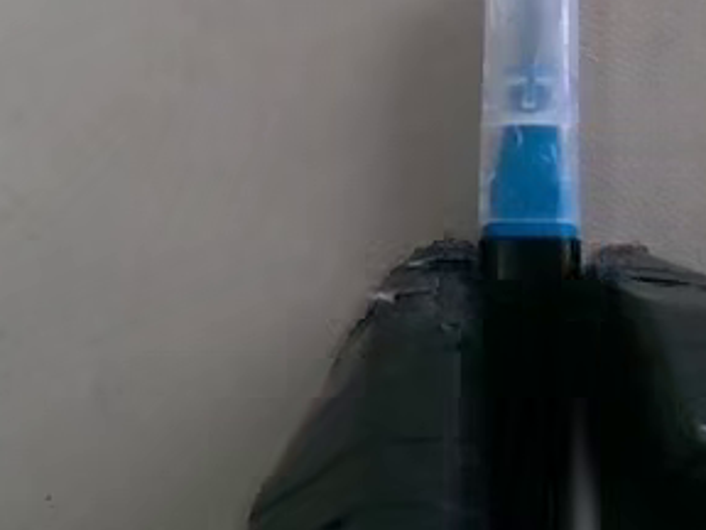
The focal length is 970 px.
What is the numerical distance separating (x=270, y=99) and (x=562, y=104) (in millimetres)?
33

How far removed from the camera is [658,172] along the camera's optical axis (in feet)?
0.319

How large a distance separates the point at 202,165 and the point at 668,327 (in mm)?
55

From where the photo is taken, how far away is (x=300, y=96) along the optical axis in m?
0.107

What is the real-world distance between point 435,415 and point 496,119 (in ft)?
0.129

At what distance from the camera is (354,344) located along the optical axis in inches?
3.09

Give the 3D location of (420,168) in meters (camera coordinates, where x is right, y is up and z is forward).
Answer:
(0.007, 0.010, 0.103)

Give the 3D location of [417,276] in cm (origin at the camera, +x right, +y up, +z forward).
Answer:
(0.6, -0.1, 9.0)

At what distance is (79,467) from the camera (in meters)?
0.106

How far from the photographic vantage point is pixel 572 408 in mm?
90

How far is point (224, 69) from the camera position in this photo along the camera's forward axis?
0.109 m

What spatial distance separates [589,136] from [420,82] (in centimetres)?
1.9

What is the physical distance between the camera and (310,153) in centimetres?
10.6

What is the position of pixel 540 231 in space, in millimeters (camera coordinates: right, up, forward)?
(18, 3, 92)

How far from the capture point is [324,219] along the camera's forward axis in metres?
0.104

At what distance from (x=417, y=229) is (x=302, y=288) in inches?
0.54

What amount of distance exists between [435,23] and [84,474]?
0.201 feet

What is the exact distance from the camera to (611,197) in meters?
0.098
